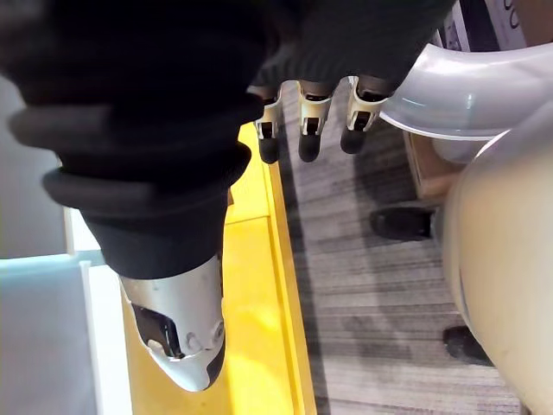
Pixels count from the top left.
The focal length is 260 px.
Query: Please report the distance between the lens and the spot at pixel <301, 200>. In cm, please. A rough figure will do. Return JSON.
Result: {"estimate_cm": 67}
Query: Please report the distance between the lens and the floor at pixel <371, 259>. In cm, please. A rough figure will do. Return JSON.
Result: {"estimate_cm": 59}
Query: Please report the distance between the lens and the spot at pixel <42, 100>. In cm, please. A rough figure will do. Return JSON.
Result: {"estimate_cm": 4}
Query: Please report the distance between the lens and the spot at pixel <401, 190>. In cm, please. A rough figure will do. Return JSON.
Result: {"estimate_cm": 56}
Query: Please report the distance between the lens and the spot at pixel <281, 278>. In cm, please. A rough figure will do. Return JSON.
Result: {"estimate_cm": 46}
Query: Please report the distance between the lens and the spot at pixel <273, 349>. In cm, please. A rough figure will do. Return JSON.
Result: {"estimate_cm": 45}
